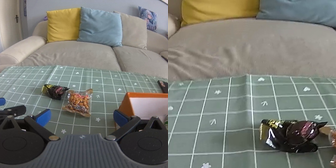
Question: The beige sofa near (x=266, y=52) — depth in mm? No need to be exact.
Answer: 635

Question: I'd like to know which is nearer the camera: the black crinkled snack packet near (x=291, y=135) or point (x=177, y=125).
Answer: black crinkled snack packet near (x=291, y=135)

Question: camera to point (x=255, y=141) distance pls
(in mm) No need to be exact.
Answer: 334

Question: Which is the more faraway one, point (x=236, y=33) or point (x=239, y=47)?
Answer: point (x=236, y=33)

